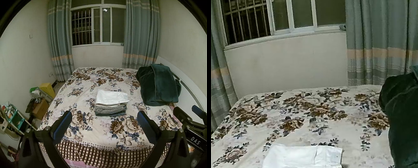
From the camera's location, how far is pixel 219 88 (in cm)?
134.3

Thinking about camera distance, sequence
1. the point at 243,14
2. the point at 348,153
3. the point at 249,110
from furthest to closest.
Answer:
1. the point at 243,14
2. the point at 249,110
3. the point at 348,153

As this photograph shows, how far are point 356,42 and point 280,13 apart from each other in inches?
22.93

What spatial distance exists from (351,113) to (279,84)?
690mm

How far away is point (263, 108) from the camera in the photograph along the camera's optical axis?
1.077m

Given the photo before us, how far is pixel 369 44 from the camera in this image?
3.964 ft

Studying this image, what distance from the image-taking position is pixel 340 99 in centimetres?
105.6

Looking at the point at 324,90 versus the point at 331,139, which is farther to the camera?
the point at 324,90

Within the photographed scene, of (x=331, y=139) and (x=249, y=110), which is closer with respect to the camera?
(x=331, y=139)

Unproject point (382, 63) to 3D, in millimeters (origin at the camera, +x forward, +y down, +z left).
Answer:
(1254, -152, -452)

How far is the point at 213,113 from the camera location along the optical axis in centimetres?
141.5

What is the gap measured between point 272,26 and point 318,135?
927 mm

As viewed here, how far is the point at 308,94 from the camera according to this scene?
3.829ft

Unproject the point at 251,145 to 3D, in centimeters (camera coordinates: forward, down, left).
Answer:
(77.7, 25.2, 27.6)

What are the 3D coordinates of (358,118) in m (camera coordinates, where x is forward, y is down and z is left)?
(0.873, 0.156, -0.204)

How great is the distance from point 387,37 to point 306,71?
59.8cm

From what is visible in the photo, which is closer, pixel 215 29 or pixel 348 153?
pixel 348 153

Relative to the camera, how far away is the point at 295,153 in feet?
1.682

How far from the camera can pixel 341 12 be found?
4.211ft

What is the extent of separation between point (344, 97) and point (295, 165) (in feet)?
2.178

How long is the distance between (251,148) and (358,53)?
86.4cm

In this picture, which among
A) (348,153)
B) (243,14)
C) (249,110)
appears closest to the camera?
(348,153)

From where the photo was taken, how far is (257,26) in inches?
56.09
